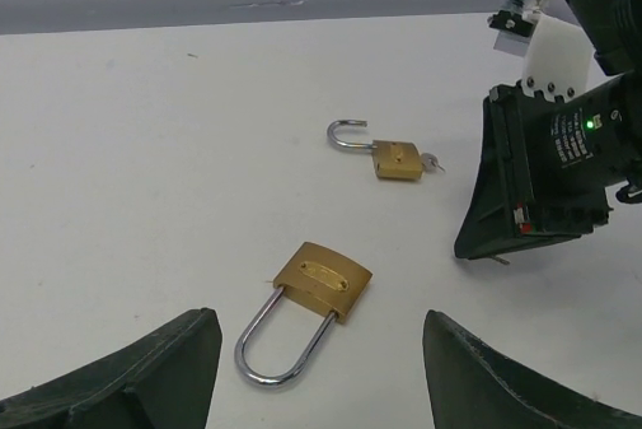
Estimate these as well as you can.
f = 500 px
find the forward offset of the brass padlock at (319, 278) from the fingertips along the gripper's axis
0.128 metres from the fingertips.
